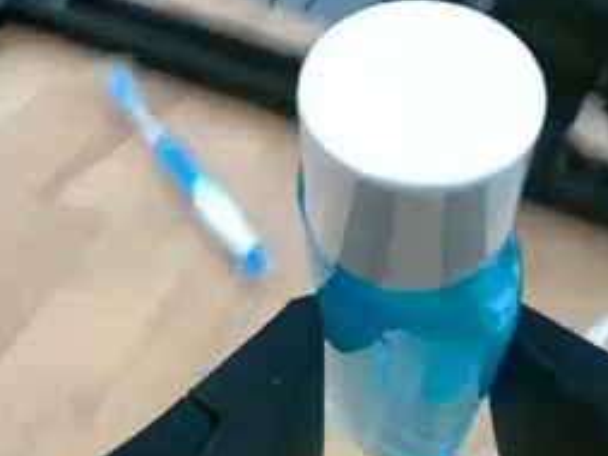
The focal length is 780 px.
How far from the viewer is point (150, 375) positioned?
0.334m

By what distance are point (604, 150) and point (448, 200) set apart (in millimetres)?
533

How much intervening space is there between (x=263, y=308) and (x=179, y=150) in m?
0.124

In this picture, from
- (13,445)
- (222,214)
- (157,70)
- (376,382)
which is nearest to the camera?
(376,382)

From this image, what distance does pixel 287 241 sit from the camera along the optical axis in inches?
16.65

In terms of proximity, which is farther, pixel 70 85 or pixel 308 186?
pixel 70 85

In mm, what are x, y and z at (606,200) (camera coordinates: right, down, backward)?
(197, -18, -500)

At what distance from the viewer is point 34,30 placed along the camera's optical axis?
538 millimetres

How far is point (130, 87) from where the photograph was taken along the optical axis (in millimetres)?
497

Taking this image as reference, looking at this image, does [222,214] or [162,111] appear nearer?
[222,214]

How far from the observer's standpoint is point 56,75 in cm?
50.2

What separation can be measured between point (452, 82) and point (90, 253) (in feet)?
1.102

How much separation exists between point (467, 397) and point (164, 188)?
353 millimetres

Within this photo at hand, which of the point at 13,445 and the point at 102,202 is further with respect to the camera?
the point at 102,202

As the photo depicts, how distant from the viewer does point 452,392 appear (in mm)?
95

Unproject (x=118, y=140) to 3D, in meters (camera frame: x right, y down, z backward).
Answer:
(-0.109, -0.052, -0.461)

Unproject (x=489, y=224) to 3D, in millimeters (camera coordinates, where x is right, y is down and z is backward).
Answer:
(17, 0, -72)

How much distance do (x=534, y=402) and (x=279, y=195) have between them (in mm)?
371

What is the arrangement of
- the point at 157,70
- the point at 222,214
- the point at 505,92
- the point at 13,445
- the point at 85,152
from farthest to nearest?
the point at 157,70
the point at 85,152
the point at 222,214
the point at 13,445
the point at 505,92

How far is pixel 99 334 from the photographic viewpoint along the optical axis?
0.344 metres

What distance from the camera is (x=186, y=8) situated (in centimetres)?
59.4

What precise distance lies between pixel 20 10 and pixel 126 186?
0.190 m

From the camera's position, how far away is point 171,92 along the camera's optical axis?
0.516 metres
